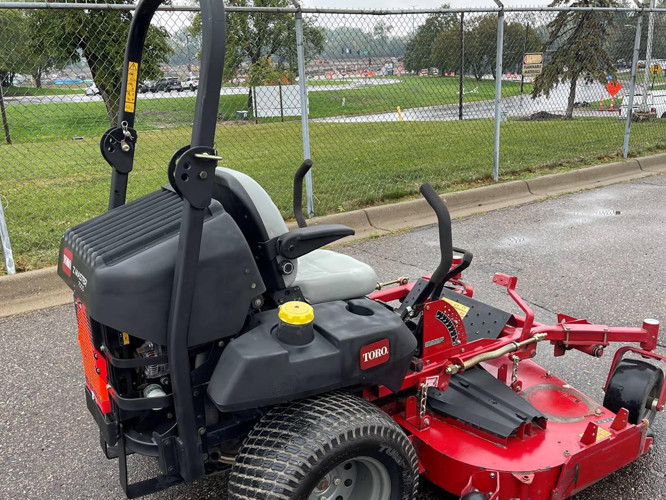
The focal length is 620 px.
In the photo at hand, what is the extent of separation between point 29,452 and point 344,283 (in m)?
1.87

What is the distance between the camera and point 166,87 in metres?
6.25

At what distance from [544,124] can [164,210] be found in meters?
9.29

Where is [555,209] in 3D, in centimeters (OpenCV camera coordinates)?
(274, -50, 769)

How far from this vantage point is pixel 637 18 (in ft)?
29.9

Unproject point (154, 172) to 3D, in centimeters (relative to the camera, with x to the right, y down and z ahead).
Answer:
(-256, -111, 888)

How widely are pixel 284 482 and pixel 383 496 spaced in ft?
1.69

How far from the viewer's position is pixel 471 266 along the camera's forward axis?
18.3 feet

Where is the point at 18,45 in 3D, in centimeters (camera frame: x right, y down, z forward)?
(-304, -198, 599)

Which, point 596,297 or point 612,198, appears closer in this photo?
point 596,297

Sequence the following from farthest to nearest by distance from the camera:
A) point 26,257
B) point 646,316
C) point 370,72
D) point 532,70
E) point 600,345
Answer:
point 532,70, point 370,72, point 26,257, point 646,316, point 600,345

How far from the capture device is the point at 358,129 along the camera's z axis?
28.0 feet

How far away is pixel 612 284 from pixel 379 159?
501 centimetres

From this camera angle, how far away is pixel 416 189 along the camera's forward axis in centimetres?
784

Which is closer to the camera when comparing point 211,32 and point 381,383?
point 211,32

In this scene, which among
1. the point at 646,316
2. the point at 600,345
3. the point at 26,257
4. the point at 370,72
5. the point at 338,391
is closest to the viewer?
the point at 338,391

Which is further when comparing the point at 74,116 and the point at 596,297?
the point at 74,116

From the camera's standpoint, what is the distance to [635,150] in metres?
10.5

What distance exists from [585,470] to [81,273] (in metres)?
2.06

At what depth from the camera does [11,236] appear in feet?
19.9

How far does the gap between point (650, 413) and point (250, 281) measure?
6.85 feet

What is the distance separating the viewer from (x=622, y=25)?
10232 millimetres

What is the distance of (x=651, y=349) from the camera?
10.0 feet
